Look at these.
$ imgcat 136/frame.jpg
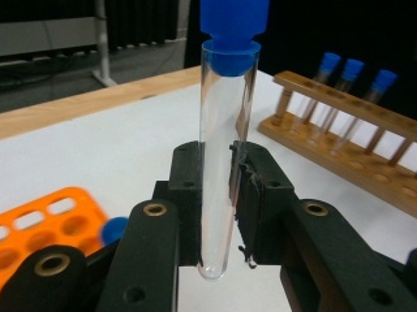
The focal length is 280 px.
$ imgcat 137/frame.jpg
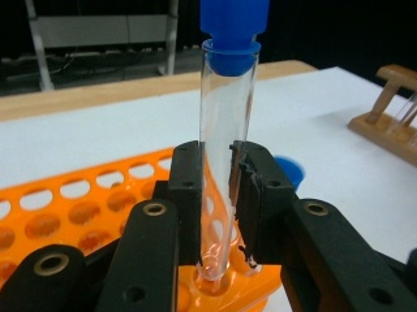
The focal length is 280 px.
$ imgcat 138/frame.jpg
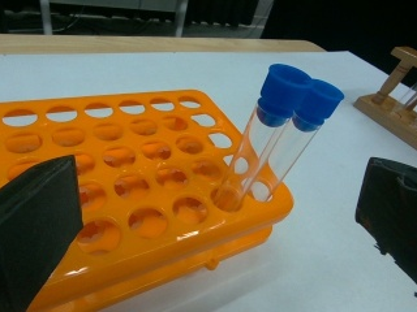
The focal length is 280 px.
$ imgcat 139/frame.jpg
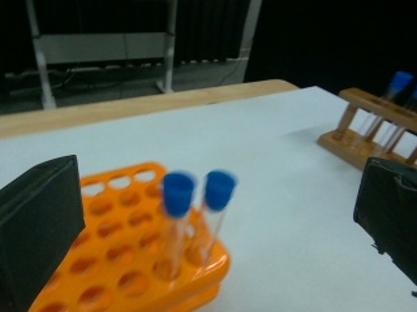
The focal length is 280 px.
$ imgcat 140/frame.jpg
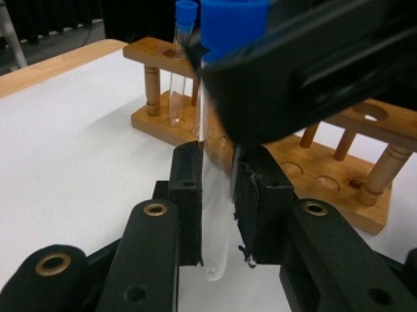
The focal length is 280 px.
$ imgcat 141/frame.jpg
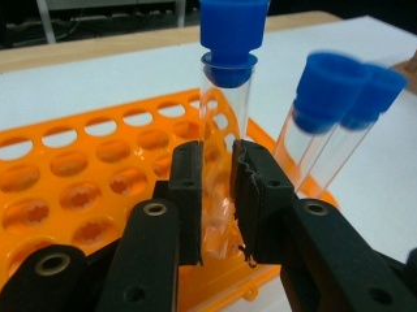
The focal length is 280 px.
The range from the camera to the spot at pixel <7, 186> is 0.13 m.
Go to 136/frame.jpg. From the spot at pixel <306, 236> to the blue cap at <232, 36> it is 0.05 m.
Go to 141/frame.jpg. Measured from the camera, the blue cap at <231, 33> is 0.06 m away.
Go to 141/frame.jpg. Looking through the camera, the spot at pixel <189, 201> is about 0.08 m away.
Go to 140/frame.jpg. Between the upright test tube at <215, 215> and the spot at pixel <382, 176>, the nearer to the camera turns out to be the upright test tube at <215, 215>.
